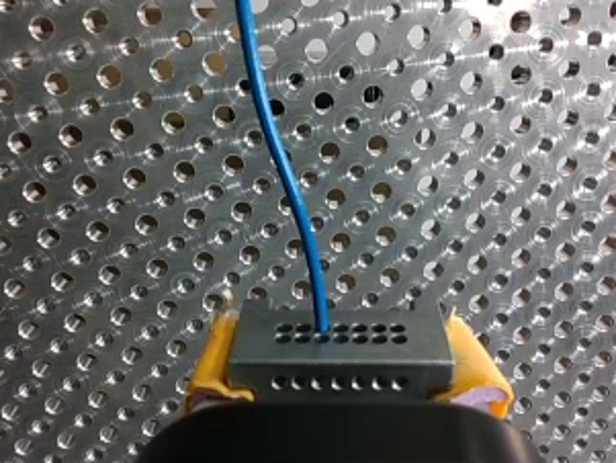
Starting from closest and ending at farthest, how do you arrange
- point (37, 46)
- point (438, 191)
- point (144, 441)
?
point (37, 46)
point (438, 191)
point (144, 441)

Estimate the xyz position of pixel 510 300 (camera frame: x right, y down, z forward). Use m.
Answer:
(0.094, 0.032, 0.282)

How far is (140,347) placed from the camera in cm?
28.1

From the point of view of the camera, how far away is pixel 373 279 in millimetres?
275

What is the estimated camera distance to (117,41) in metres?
0.24

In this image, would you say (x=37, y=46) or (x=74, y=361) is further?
(x=74, y=361)

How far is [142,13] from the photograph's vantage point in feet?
0.77

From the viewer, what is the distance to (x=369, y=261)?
0.901ft

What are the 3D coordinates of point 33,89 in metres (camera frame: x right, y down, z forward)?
(-0.104, -0.054, 0.241)

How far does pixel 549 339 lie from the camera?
290mm

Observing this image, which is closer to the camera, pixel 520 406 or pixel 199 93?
pixel 199 93

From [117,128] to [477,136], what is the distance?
148mm

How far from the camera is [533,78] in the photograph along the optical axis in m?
0.25

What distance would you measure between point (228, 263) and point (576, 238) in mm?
155

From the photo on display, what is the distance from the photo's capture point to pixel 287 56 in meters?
0.24

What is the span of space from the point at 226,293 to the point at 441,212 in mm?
101

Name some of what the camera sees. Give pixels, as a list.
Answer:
- blue cable [289,179]
- grey connector [342,361]

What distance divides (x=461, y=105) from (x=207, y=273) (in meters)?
0.13
